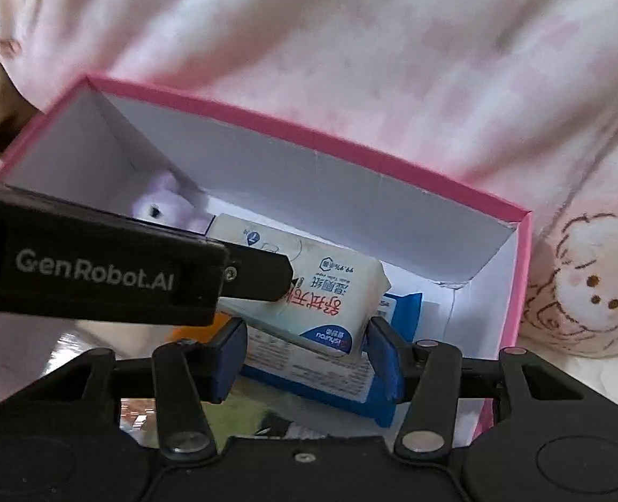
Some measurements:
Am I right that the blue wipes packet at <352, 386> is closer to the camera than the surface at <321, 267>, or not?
no
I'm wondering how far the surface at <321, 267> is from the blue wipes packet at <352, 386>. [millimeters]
108mm
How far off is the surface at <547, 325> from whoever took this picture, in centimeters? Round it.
22cm
